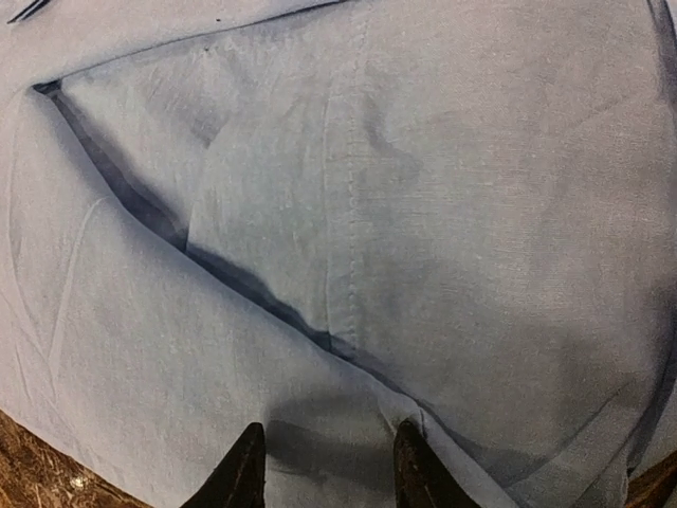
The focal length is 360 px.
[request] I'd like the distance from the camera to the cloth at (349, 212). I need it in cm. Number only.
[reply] 8.4
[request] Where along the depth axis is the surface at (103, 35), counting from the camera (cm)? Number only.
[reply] 11.7
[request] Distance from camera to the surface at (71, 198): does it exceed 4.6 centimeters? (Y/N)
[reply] Y
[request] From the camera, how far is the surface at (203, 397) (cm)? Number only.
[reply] 9.5
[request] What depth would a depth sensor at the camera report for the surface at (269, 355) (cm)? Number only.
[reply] 8.9
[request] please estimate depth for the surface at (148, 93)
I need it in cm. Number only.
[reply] 11.6
